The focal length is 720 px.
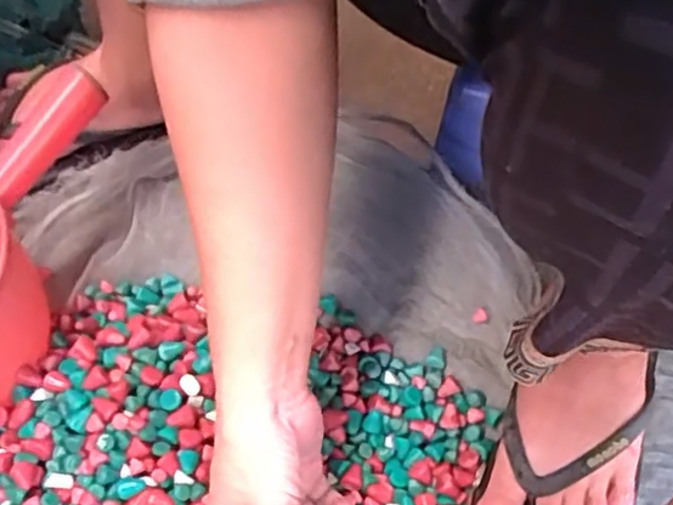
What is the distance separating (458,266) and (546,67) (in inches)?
13.89

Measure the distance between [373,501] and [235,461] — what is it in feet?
0.428

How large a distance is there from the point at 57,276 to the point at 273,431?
275 mm

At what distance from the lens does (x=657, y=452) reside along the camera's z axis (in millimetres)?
469

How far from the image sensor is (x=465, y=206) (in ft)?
1.767

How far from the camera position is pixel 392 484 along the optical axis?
463mm

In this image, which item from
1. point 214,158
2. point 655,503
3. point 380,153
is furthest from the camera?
point 380,153

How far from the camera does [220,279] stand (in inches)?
14.28

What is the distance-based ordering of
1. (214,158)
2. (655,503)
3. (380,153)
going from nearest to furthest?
(214,158), (655,503), (380,153)

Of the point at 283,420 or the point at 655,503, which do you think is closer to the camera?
the point at 283,420

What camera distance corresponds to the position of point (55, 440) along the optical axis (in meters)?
0.450

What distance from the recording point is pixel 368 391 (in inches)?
19.37

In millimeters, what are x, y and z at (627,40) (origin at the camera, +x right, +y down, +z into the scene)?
(63, -45, 164)

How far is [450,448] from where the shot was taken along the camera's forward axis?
478 mm

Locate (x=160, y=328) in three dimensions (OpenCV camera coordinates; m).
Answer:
(-0.122, 0.055, 0.509)

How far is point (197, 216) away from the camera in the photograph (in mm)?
362

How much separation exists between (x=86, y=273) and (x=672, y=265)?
45.1 cm

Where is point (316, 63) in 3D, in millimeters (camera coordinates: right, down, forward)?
(-9, -85, 356)

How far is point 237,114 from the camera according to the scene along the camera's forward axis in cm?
34.4

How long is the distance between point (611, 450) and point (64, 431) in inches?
13.55

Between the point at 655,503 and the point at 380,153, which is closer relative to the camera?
the point at 655,503

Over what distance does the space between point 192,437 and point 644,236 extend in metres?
0.342
